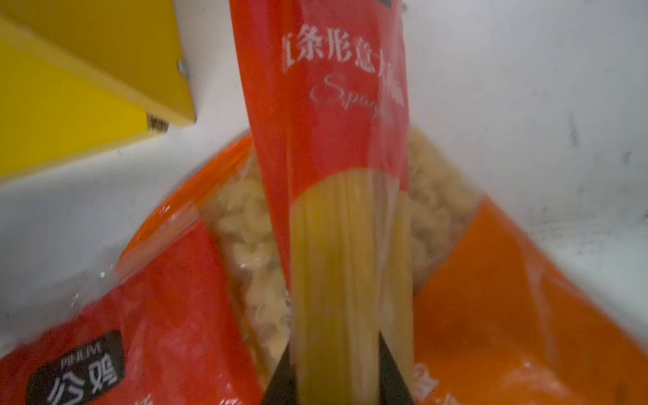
### Which would the camera see as farther away: the spot at pixel (331, 287) or the spot at pixel (80, 105)?
spot at pixel (80, 105)

### Say whether the spot at pixel (558, 398) is located less than 0.19 m from the camera that shot this.
Yes.

### At what distance from the camera does the spot at pixel (640, 166) appear? I need it in meters. Number only.
0.158

### How much distance separates the camera from the spot at pixel (485, 319)? I need it in meters. Number only.
0.125

### What's the straight distance from the spot at pixel (108, 394) over to the spot at pixel (640, 166)? I need it in meters. Number only.
0.318

### How far is the spot at pixel (485, 319) to the spot at pixel (80, 105)? I need it in meters. Number only.
0.270

### I want to know how far the spot at pixel (108, 394) is from the camera. I need it in meters. Number only.
0.148

### Depth estimate for the spot at pixel (536, 48), please. I need it in meters. Number only.
0.168

